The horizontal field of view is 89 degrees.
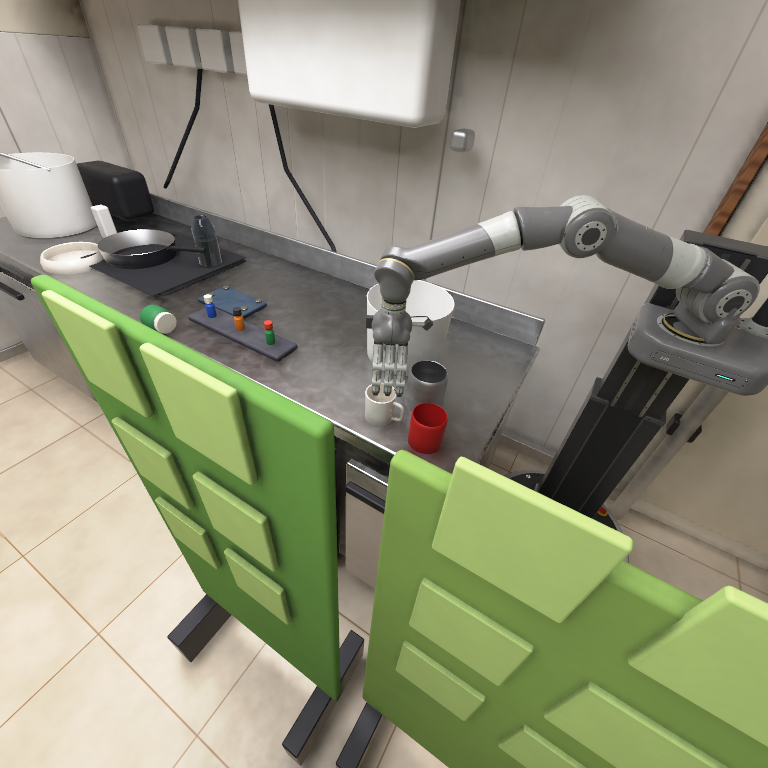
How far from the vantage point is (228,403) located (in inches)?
18.29

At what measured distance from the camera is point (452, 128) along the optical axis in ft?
5.356

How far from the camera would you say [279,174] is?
87.17 inches

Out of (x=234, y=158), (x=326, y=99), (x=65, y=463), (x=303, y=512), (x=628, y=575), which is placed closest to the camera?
(x=628, y=575)

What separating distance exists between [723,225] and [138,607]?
99.48 inches

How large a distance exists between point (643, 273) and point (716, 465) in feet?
4.421

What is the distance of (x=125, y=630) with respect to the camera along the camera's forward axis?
150.3 cm

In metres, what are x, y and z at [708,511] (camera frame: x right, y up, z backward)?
(1.508, -0.592, -1.820)

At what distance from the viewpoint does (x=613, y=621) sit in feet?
1.366

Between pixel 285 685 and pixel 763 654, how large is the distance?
1.534m

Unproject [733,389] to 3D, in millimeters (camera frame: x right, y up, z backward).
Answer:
(809, -13, -907)

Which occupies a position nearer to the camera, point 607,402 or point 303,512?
point 303,512

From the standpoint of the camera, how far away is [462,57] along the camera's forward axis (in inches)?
58.51

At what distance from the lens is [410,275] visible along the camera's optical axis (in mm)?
855

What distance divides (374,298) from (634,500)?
1.609m

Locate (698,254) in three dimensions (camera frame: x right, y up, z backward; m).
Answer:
(0.663, 0.273, -0.826)

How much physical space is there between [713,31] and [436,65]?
805mm

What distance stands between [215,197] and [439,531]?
2.789m

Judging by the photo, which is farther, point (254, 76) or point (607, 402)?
point (254, 76)

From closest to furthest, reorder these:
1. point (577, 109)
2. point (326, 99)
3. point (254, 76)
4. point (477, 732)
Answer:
point (477, 732) → point (577, 109) → point (326, 99) → point (254, 76)

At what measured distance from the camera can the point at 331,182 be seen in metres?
2.067

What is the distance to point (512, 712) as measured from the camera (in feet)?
2.241
